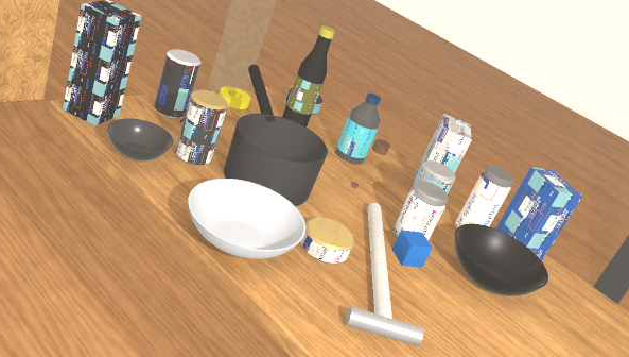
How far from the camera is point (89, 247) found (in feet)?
6.186

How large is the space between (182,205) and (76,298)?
2.779 feet

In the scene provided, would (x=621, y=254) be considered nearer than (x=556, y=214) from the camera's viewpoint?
No

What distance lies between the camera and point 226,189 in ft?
3.397

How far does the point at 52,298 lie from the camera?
65.84 inches

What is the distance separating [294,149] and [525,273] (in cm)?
49.0

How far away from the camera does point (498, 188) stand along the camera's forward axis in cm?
119.3

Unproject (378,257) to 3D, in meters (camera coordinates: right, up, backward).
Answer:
(0.104, -0.129, -1.034)

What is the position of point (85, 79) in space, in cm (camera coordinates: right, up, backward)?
(-39.6, 17.2, -110.5)

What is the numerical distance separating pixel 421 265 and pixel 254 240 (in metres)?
0.304

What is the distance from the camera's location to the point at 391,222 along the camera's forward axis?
120.0cm

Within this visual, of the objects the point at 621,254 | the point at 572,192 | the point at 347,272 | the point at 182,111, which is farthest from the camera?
the point at 621,254

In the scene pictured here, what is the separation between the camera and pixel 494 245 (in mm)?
1195

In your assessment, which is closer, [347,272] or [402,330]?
[402,330]

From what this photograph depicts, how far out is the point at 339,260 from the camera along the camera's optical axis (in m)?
1.016

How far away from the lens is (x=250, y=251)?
897 millimetres

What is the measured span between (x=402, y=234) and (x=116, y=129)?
526 millimetres
